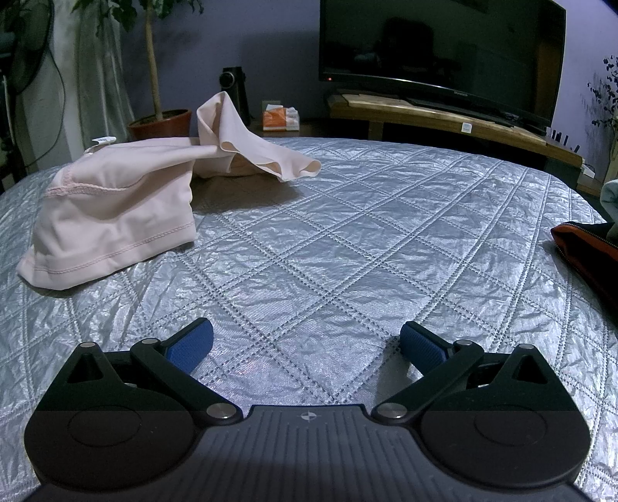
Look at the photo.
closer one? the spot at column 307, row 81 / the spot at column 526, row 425 The spot at column 526, row 425.
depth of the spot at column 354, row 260 20.5 centimeters.
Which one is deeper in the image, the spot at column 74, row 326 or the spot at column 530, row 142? The spot at column 530, row 142.
